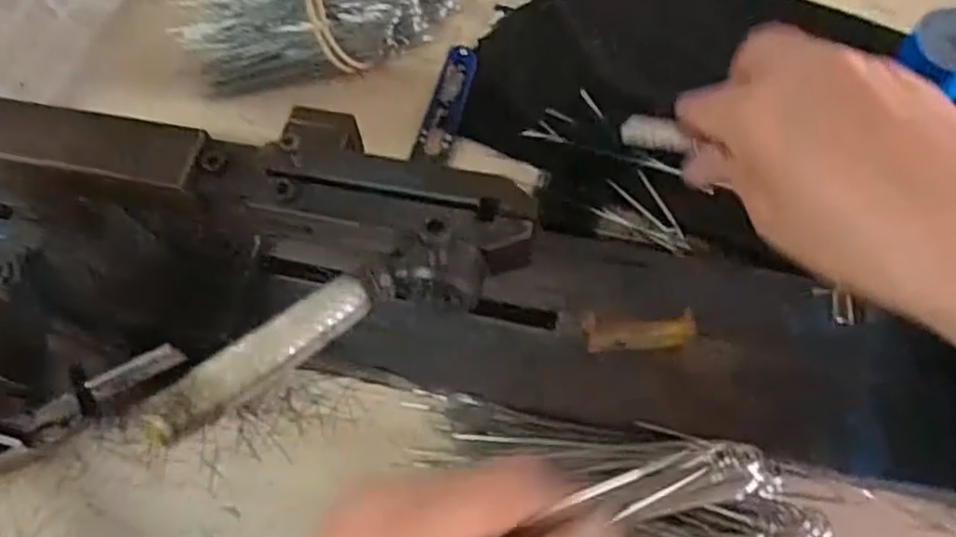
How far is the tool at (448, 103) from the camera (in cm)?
47.0
